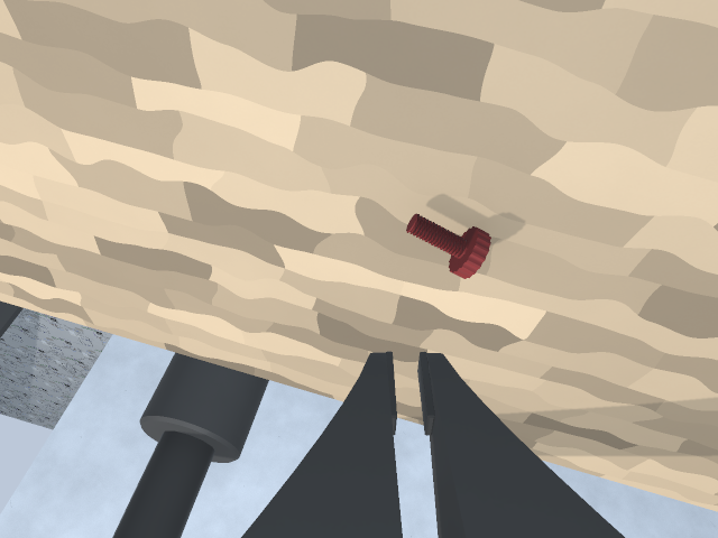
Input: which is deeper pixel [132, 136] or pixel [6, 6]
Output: The farther one is pixel [132, 136].
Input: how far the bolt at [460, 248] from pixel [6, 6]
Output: I'd say 6.8 inches.
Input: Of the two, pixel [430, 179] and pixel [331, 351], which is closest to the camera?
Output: Pixel [430, 179] is the nearer one.
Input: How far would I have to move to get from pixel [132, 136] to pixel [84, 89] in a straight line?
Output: The distance is about 0.9 inches.
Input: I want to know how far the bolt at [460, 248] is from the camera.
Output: It's about 7.5 inches away.
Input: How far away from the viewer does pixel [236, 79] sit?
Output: Looks like 6.8 inches.
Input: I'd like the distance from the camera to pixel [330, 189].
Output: It's 7.9 inches away.
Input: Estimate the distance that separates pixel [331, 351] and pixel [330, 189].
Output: About 5.0 inches, straight-line.
